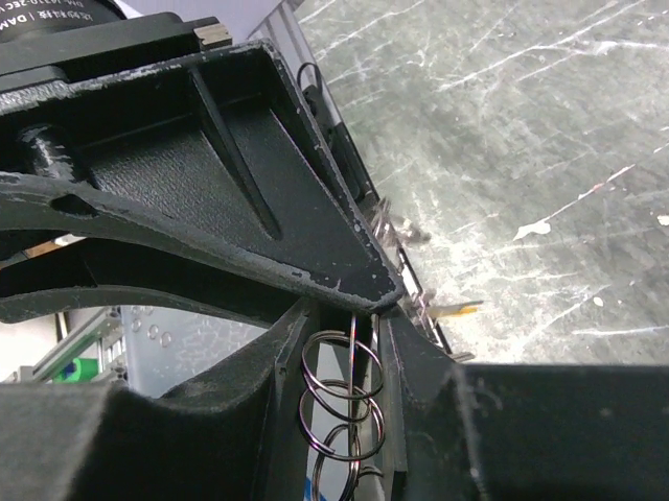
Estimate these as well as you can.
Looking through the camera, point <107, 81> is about 0.112 meters away.
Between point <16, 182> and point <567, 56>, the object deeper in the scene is point <567, 56>.
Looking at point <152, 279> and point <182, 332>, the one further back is point <182, 332>.
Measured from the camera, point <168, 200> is 0.120 meters away.
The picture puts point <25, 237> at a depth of 0.144 meters.
